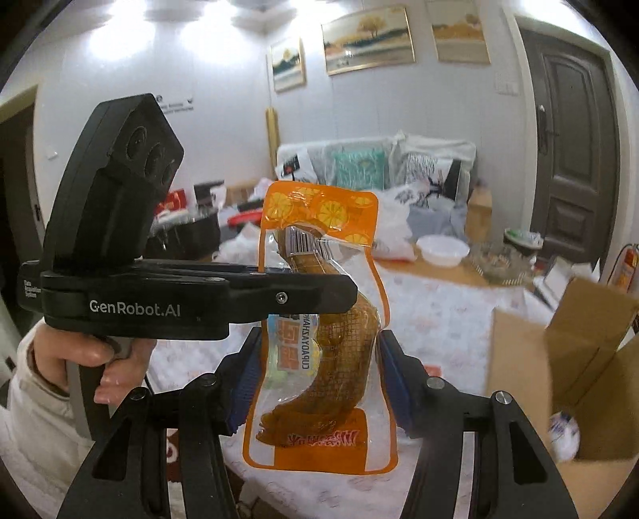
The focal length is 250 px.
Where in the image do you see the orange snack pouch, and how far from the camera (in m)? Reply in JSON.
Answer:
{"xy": [320, 339], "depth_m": 0.121}

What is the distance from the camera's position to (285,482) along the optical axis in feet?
0.593

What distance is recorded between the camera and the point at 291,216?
0.153 m

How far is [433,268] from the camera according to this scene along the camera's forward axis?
1.803ft

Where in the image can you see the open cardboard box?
[558,359]

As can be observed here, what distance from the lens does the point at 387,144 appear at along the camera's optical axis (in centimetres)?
158.5

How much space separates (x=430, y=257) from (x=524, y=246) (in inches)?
39.29

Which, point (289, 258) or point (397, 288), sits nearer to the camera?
point (289, 258)

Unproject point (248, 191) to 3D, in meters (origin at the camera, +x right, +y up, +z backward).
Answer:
(-0.651, 0.746, -2.119)

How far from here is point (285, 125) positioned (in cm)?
215.2

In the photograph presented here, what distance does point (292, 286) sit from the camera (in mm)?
100

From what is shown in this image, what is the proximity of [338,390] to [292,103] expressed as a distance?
2559 mm

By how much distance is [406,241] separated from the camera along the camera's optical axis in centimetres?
57.0

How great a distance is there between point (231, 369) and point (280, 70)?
2.778 metres

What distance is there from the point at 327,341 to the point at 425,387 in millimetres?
58

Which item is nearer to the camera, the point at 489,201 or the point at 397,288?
the point at 397,288

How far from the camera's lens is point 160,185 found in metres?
0.127

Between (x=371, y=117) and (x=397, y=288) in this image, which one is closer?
(x=397, y=288)

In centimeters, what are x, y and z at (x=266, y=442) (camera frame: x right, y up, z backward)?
(-2.7, -8.9, -10.4)
